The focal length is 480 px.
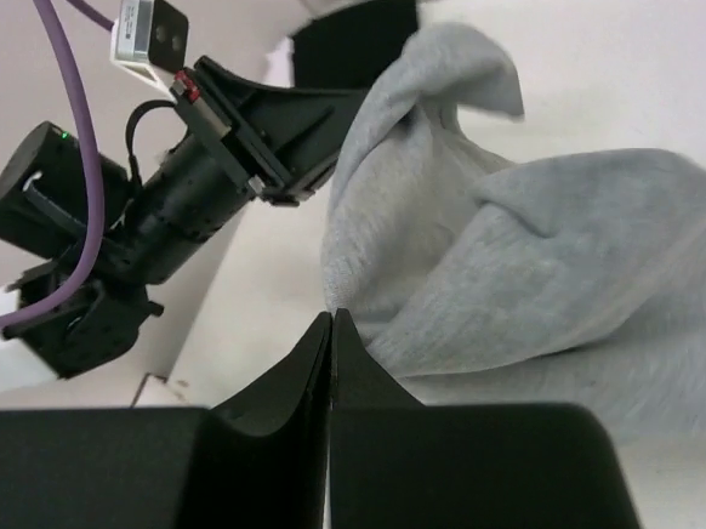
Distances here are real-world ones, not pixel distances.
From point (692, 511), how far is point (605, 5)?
0.49 meters

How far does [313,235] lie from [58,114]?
0.39 meters

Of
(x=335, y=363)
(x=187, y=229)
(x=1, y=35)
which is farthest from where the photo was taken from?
(x=1, y=35)

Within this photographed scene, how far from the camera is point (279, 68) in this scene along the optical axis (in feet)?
2.73

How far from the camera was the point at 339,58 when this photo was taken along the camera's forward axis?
27.97 inches

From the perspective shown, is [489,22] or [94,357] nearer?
[94,357]

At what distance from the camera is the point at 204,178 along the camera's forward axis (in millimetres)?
298

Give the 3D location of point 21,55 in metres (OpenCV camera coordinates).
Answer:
(-0.431, -0.272, 0.607)

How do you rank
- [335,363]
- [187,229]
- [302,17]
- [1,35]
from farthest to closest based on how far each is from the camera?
[302,17] > [1,35] > [187,229] > [335,363]

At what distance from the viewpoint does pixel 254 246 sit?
76.7 centimetres

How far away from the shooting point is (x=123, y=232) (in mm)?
313

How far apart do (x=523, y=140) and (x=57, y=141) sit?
0.44 m

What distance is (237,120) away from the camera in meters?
0.29

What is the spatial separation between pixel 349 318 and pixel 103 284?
0.806 ft

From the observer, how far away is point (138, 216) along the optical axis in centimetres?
31.0

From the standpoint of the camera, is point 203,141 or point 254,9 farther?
point 254,9

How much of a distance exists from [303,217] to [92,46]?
0.38 m

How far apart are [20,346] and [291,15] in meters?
0.80

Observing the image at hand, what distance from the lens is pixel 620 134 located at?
452 mm

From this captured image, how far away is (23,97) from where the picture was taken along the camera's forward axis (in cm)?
61.6

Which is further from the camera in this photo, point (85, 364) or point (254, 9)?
point (254, 9)

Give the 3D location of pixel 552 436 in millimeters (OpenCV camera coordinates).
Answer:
(14, 12, 32)

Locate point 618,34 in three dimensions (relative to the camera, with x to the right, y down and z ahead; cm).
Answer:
(27.9, -24.1, 49.4)
